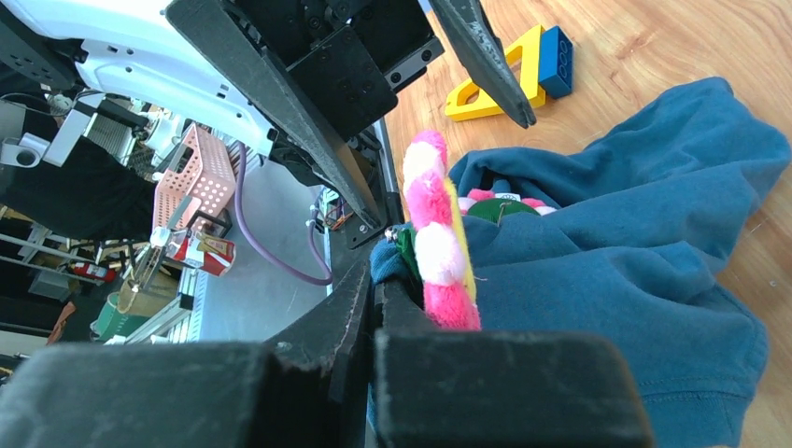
What's the real length of the blue brick at (554,44), longest dimension, in cm? 7.1 centimetres end to end.
Give me the range from the camera to the yellow block at (523,50). Give it in cm. I'd estimate 41.8 centimetres.
